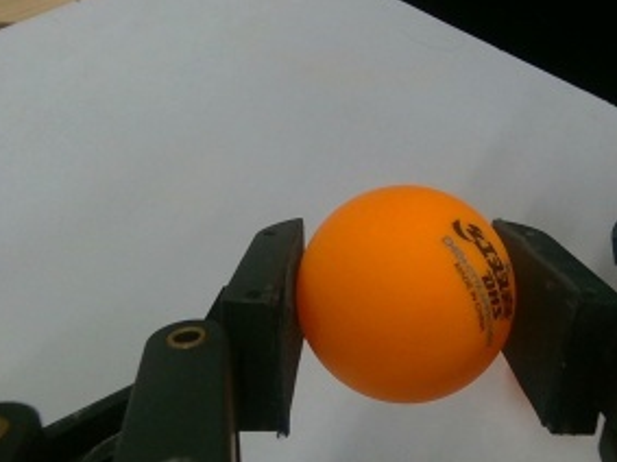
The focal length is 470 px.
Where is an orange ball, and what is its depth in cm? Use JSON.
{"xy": [406, 293], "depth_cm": 8.0}
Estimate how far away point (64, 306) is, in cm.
19.6
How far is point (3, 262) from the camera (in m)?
0.202
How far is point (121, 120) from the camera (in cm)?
26.2
